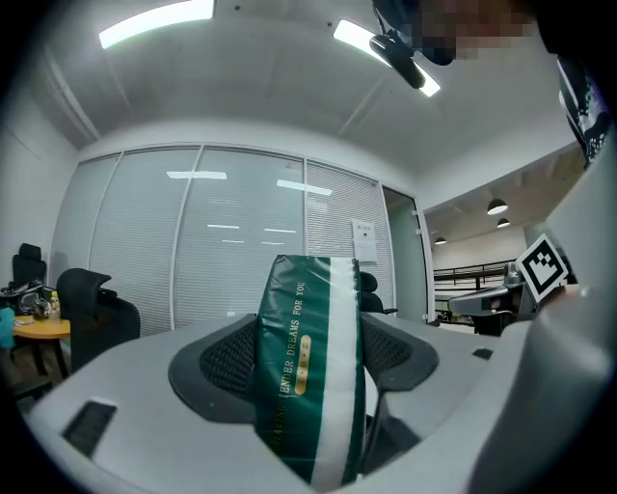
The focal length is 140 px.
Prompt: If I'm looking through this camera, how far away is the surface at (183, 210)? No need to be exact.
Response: 97 cm from the camera.

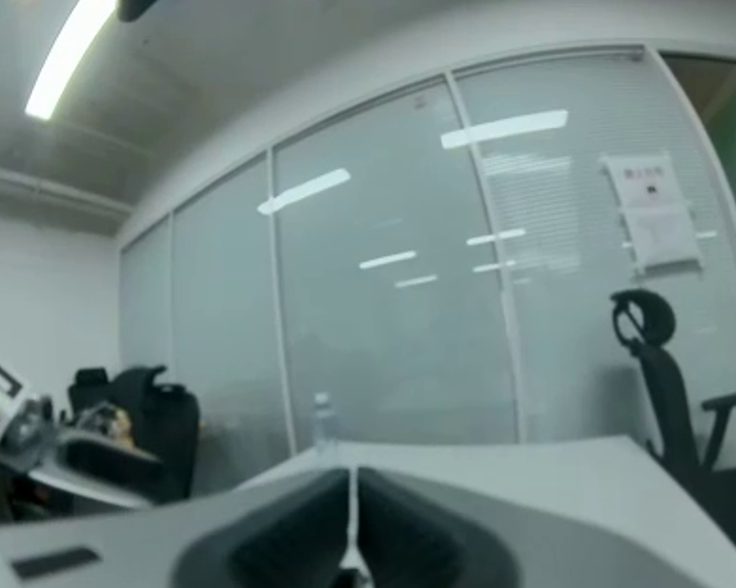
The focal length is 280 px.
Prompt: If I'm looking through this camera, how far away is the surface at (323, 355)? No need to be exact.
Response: 131 cm from the camera.

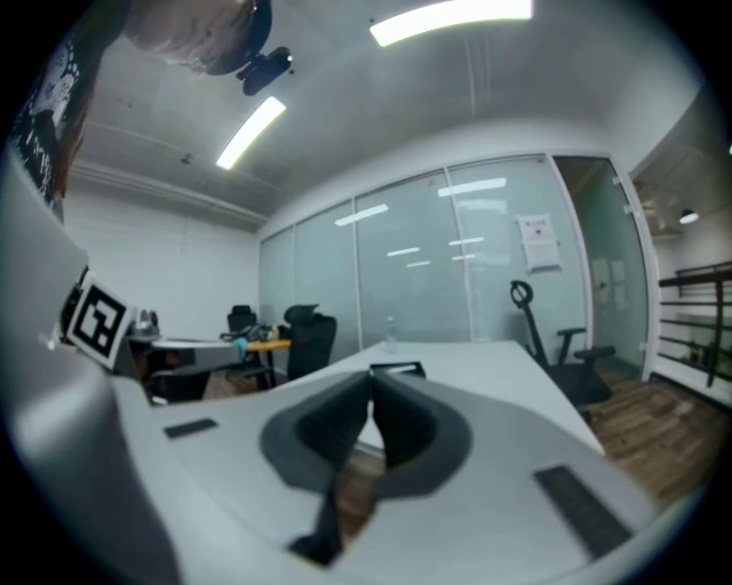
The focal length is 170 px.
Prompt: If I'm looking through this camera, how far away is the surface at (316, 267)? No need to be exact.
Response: 214 cm from the camera.

